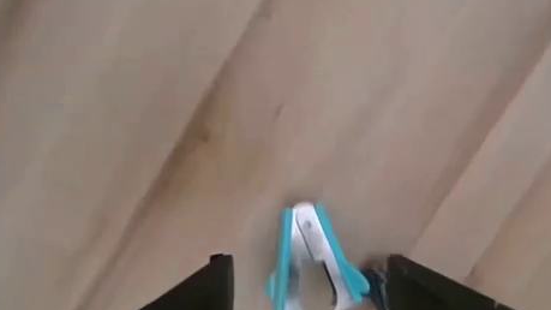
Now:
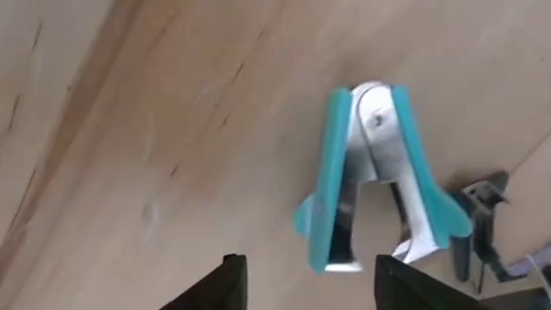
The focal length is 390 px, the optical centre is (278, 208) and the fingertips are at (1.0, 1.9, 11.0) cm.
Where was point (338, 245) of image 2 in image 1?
[289, 300]
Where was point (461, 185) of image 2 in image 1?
[370, 265]
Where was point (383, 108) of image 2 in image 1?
[310, 217]
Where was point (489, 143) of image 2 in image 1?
[384, 238]
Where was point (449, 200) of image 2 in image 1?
[357, 270]
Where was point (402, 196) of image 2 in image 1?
[329, 271]
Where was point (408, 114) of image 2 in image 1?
[326, 220]
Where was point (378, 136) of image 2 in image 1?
[309, 233]
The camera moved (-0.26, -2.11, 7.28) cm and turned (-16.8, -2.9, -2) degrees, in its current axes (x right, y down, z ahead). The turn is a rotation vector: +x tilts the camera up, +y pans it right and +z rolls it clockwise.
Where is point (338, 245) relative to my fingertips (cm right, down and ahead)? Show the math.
Match in image 1: (289, 300)
Lens distortion: small
Corrected for the turn = (289, 300) rotated by (16.8, 2.9, 2) degrees = (307, 185)
Parallax in y = 185 - 245 = -60 px
Pixels from centre = 185 - 208 = -23 px
Depth = (focal length · move down - pixels from centre · move ahead) / parallax = (390 · (-2.11) - (-23) · 7.28) / (-60) = (-822.9 - (-167.44)) / (-60) = -655.46 / (-60) = 10.9 cm
Right of the camera = (x - centre x) · depth / focal length = (338 - 278) · 10.9 / 390 = 1.7 cm
Down from the camera = (y - centre y) · depth / focal length = (245 - 208) · 10.9 / 390 = 1.0 cm
From the fingertips = (right, down, depth) - fingertips = (1.7, 1.0, 10.9) - (1.0, 1.9, 11.0) = (0.7, -0.9, -0.1) cm
Between the fingers? yes
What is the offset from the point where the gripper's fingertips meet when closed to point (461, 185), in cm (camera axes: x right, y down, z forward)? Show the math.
Match in image 1: (370, 265)
Lens distortion: small
Corrected for the turn = (370, 265) rotated by (16.8, 2.9, 2) degrees = (391, 153)
Parallax in x = 391 - 461 = -70 px
Pixels from centre = 391 - 278 = 113 px
Depth = (focal length · move right - pixels from centre · move ahead) / parallax = (390 · (-0.26) - 113 · 7.28) / (-70) = (-101.4 - 822.64) / (-70) = -924.04 / (-70) = 13.2 cm
Right of the camera = (x - centre x) · depth / focal length = (461 - 278) · 13.2 / 390 = 6.2 cm
Down from the camera = (y - centre y) · depth / focal length = (185 - 208) · 13.2 / 390 = -0.8 cm
From the fingertips = (right, down, depth) - fingertips = (6.2, -0.8, 13.2) - (1.0, 1.9, 11.0) = (5.2, -2.7, 2.2) cm
Between the fingers? no
